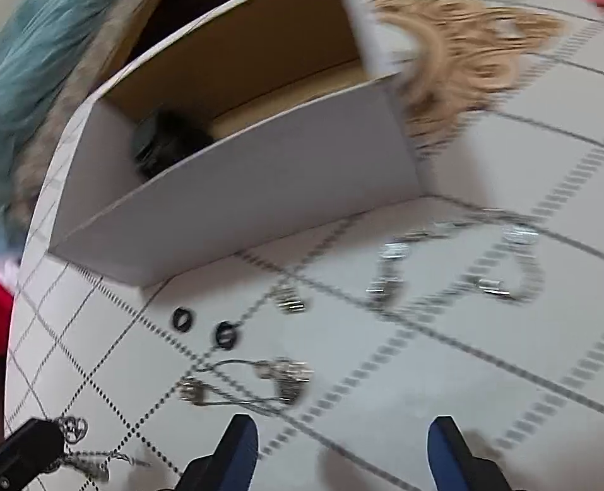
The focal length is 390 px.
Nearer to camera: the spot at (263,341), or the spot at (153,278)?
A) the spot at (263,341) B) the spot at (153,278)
A
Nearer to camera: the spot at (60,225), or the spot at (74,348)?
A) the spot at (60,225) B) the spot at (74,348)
A
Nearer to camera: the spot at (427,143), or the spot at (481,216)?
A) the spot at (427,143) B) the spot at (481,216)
B
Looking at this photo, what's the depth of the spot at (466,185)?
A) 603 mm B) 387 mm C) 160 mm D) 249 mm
C
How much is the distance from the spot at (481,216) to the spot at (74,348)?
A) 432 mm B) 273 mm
B
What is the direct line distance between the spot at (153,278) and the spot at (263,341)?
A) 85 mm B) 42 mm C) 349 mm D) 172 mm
A
